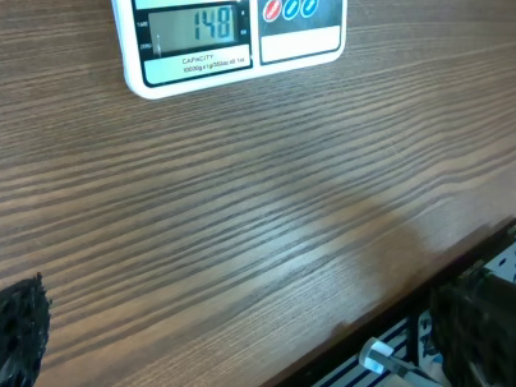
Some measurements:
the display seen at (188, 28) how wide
approximately 1.9 cm
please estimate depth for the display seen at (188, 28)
approximately 21.2 cm
